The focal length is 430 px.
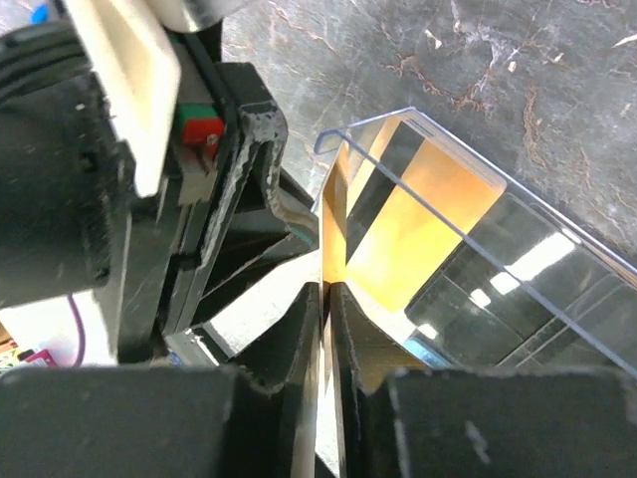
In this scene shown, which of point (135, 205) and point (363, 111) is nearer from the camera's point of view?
point (135, 205)

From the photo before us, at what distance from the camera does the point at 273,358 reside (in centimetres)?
8.2

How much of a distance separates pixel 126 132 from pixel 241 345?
293mm

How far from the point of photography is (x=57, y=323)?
0.62m

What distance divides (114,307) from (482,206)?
0.460 ft

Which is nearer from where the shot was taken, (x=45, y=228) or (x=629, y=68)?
(x=45, y=228)

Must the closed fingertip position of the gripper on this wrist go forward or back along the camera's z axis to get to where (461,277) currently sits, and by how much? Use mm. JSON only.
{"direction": "forward", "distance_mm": 47}

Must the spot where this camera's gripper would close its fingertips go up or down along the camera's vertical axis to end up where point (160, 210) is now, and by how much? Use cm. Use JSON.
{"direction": "up", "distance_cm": 2.4}

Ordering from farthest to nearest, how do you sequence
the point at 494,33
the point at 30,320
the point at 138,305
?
the point at 30,320 > the point at 494,33 > the point at 138,305

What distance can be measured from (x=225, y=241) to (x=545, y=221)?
12.7 centimetres

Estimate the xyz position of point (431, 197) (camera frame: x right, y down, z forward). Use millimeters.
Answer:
(49, -18, 184)

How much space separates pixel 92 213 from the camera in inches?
3.85

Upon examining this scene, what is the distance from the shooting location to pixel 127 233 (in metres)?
0.09

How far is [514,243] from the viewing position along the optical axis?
7.15 inches

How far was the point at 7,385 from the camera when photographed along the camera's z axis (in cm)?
3.4

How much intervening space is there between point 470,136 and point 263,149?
11.6 cm

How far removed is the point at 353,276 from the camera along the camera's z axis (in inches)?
8.98

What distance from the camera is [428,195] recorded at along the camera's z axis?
0.18 meters

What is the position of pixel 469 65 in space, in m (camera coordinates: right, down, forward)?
(0.061, -0.070, 0.171)

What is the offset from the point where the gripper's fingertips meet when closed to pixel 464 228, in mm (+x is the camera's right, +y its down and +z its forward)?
(60, -22, 33)

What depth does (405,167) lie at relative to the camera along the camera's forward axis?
186mm

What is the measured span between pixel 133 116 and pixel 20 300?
55 millimetres

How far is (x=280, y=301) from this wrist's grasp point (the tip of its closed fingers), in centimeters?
16.0

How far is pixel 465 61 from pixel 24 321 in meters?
0.81

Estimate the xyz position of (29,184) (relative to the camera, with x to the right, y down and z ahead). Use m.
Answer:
(-0.060, -0.011, 0.091)

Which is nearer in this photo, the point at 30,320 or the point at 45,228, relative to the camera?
the point at 45,228

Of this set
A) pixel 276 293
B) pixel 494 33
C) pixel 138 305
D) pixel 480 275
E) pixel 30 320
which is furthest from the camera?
pixel 30 320
